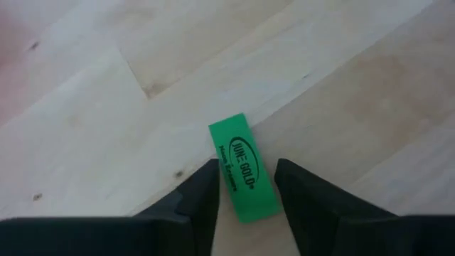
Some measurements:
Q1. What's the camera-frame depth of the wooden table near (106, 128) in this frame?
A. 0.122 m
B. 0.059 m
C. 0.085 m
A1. A

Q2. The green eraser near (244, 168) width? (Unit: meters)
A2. 0.018 m

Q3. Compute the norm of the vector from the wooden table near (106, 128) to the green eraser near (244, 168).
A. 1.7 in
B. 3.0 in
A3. B

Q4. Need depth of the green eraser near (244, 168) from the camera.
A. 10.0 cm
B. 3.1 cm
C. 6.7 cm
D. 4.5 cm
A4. A

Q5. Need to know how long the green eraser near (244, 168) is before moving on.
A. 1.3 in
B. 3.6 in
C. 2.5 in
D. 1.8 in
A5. D

